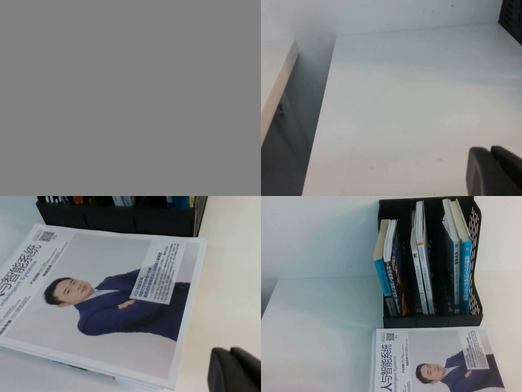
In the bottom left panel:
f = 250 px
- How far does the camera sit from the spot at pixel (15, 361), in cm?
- 33.5 centimeters
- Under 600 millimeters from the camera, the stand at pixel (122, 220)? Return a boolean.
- true
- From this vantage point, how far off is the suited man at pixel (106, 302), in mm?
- 315 millimeters
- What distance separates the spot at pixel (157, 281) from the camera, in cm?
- 32.2 centimeters
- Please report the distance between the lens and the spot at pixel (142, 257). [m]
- 0.353 meters
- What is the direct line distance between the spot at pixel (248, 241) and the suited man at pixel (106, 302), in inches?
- 10.0 inches
